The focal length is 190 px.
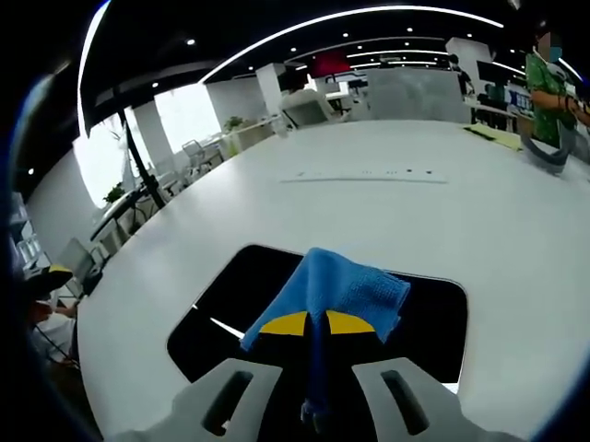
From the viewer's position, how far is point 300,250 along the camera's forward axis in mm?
200

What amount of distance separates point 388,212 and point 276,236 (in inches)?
5.34

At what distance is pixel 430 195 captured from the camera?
21.6 cm

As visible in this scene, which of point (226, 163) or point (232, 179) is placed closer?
point (232, 179)

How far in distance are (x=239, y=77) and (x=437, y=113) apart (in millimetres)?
6186

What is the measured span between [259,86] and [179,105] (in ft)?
9.27

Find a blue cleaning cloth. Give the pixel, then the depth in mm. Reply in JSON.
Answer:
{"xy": [343, 288], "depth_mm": 116}

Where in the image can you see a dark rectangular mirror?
(249, 305)

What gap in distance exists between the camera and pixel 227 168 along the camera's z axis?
2.071ft

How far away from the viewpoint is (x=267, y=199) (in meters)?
0.32

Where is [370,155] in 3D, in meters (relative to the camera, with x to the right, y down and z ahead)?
(0.134, -0.148, 0.374)

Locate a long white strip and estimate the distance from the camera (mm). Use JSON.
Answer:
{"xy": [364, 175], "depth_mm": 301}

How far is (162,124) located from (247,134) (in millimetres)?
2331

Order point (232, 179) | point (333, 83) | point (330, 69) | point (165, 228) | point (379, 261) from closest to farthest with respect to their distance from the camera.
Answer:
point (379, 261) → point (165, 228) → point (232, 179) → point (330, 69) → point (333, 83)

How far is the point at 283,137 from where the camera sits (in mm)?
813

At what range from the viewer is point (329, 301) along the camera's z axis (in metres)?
0.11

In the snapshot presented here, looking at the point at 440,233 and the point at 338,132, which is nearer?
the point at 440,233

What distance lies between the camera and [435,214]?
0.610 feet

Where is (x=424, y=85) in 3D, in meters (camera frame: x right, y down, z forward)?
(0.510, -0.607, 0.555)

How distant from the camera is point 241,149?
10.907 ft
